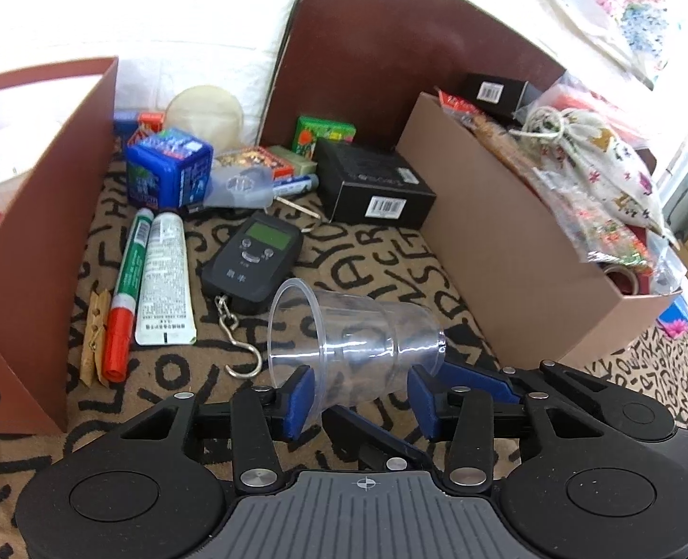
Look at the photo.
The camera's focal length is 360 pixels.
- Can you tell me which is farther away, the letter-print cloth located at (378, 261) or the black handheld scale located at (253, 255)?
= letter-print cloth
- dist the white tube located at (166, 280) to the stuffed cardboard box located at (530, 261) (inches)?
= 10.0
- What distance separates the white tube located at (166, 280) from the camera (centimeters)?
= 20.9
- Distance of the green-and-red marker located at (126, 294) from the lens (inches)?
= 7.3
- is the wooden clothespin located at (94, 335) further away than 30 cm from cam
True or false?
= False
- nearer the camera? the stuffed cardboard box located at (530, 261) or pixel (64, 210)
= pixel (64, 210)
